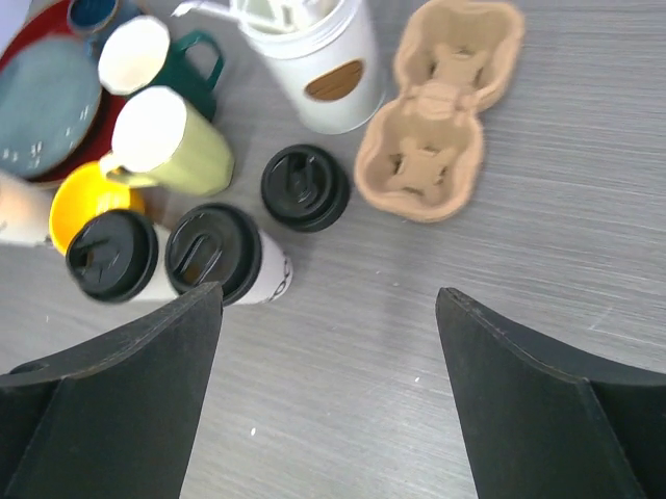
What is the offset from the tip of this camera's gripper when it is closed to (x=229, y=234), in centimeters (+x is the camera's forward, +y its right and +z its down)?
(17.3, -8.0, -2.9)

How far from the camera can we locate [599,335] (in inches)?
13.54

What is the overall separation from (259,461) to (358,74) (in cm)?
38.7

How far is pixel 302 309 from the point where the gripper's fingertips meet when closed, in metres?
0.28

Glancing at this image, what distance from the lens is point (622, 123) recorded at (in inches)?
14.75

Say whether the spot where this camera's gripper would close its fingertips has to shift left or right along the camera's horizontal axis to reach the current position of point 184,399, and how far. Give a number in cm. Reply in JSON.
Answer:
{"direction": "left", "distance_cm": 4.0}

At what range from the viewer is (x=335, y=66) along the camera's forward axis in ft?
1.17

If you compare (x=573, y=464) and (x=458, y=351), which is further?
(x=458, y=351)

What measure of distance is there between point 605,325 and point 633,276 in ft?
0.16

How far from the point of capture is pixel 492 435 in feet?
0.33

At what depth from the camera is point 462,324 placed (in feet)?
0.40

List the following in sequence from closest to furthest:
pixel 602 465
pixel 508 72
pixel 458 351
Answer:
pixel 602 465 → pixel 458 351 → pixel 508 72

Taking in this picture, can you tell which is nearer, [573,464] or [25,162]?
[573,464]

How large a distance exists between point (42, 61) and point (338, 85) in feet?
1.62

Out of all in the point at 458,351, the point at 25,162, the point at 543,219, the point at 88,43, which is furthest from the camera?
the point at 25,162

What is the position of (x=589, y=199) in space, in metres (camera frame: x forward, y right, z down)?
(0.368, 0.233, -0.046)

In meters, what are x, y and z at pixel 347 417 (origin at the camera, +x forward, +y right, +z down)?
(0.386, 0.012, 0.160)

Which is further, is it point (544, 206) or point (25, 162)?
point (25, 162)

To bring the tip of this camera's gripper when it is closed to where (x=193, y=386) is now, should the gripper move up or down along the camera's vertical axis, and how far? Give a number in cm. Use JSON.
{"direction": "down", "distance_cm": 2.4}

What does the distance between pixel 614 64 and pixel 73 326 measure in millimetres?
660

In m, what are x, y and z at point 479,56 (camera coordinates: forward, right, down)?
(0.403, 0.144, -0.192)

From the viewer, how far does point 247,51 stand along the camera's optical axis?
513 mm

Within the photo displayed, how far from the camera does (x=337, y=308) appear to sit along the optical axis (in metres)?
0.41

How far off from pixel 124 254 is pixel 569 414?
356 mm

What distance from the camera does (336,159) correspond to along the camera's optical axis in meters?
0.45

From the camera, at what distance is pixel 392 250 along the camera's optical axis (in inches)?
16.09
